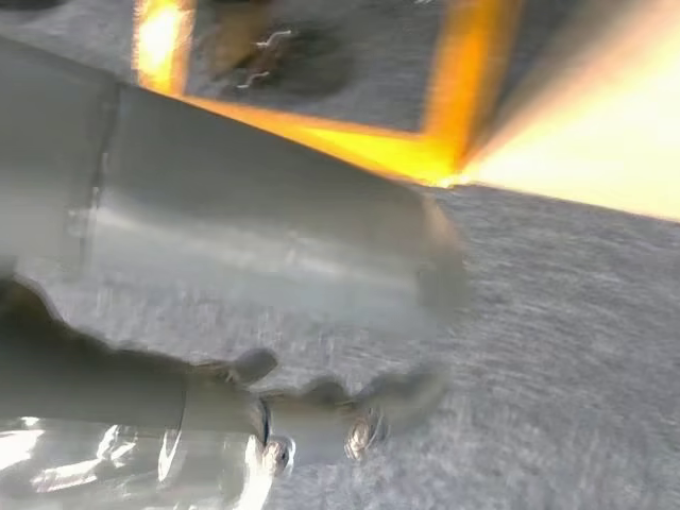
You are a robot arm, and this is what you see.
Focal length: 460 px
What's the camera depth reading for point (478, 396)? No need to be exact. Say it as you would aloud.
Answer: seventy-three centimetres
Distance of point (502, 396) from the lens? No need to be exact. Say it as you would aloud.
Answer: seventy-three centimetres
Judge whether point (520, 419) lies more than 30 centimetres away from the camera.
Answer: yes
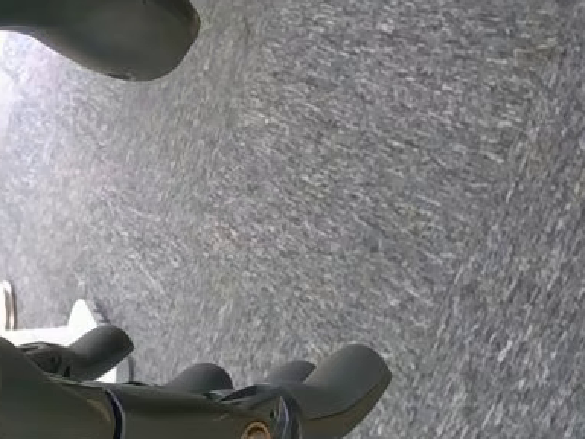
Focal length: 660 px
What's the camera depth reading for point (437, 69)? No need to be exact. Say it as you would aloud.
Answer: eighty-one centimetres
Distance of point (558, 299) from the lens? No need to be exact. Say it as you would aloud.
Answer: sixty-six centimetres
Judge whether point (569, 208) lies more than 100 centimetres away from the camera.
Answer: no
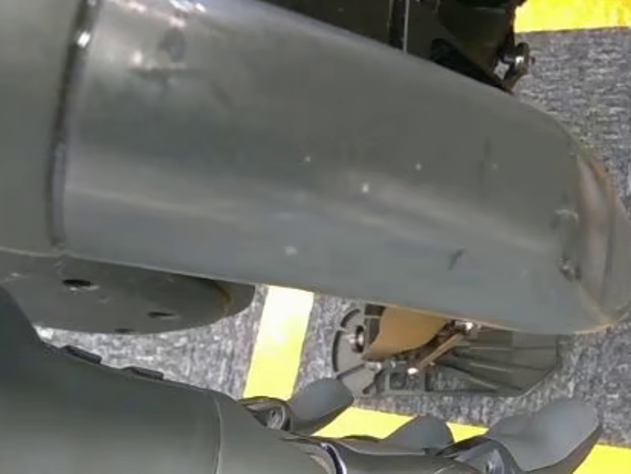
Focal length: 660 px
What's the camera depth reading for point (388, 413)? No need to be exact. Say it as you would aloud.
Answer: seventy-three centimetres
Distance of point (515, 392) from the lens? No need to be exact. Say it as you would aloud.
Answer: sixty-seven centimetres
Judge whether point (627, 445) lies more than 30 centimetres away from the camera.
Answer: yes
